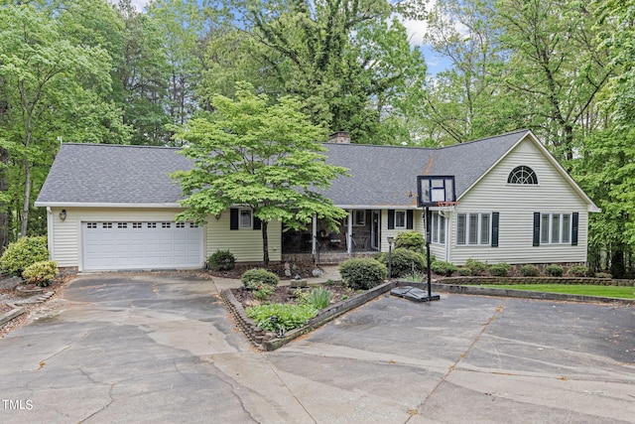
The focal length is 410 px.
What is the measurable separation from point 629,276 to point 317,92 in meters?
20.3

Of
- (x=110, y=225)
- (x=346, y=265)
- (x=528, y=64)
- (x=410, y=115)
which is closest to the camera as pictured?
(x=346, y=265)

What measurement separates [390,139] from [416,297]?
1969 cm

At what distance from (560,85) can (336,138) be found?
12415mm

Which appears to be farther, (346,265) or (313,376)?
(346,265)

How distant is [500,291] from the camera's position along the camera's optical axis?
1163 centimetres

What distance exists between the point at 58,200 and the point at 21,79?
6345 mm

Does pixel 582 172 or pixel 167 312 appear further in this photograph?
pixel 582 172

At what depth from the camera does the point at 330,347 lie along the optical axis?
7.36m

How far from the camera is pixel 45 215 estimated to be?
80.0 feet

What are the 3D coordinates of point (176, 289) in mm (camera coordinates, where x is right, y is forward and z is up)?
(-4332, 12547, -2371)

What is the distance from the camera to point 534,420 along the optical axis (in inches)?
181

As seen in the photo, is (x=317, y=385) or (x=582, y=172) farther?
(x=582, y=172)

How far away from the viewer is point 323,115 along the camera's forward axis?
2539 centimetres

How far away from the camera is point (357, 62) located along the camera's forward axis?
29.4 metres

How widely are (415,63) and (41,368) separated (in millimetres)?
27912

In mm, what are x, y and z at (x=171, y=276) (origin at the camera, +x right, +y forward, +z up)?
(-5223, 14617, -2302)

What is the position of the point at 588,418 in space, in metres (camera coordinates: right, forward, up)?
(3.07, 4.63, -2.33)

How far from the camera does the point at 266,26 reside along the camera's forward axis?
27.2m

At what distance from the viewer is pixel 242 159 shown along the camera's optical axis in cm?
1420

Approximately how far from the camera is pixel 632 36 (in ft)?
31.0

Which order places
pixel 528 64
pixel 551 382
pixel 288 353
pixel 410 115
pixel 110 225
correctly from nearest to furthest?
pixel 551 382 < pixel 288 353 < pixel 110 225 < pixel 528 64 < pixel 410 115

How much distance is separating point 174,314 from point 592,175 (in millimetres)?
18836
